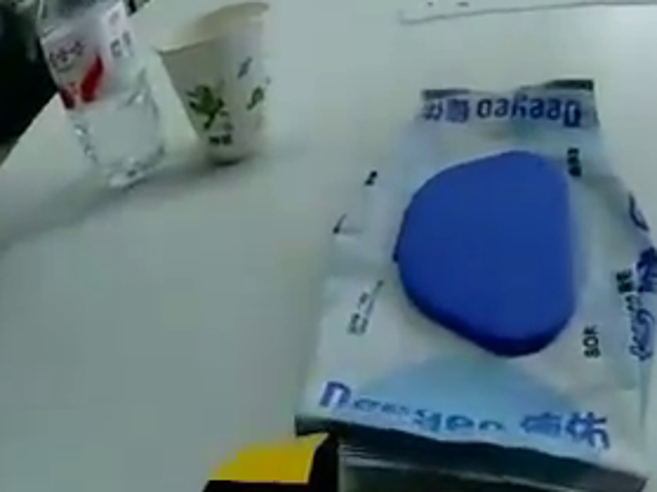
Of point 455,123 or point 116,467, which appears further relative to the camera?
point 455,123

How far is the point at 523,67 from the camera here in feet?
1.054

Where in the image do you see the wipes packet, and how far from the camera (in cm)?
[490, 283], 17.8 cm

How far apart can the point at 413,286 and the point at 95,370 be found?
155 mm

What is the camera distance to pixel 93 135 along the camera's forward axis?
0.972 ft

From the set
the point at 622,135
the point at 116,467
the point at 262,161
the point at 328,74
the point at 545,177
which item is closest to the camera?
the point at 116,467

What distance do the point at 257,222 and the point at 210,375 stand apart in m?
0.089

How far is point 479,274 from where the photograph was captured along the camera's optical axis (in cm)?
18.3

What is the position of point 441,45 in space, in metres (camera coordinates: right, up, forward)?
(0.084, 0.162, 0.374)

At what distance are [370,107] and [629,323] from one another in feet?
0.721

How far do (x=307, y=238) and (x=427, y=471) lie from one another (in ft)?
0.412

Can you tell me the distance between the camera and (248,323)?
209mm

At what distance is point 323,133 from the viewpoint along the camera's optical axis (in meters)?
0.307

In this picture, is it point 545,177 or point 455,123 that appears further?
point 455,123

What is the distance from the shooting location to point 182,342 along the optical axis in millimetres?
211

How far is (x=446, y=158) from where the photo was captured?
0.240 metres

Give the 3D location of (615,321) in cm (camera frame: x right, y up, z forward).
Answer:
(10.0, -2.8, 15.4)

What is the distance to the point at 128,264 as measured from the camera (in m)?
0.262
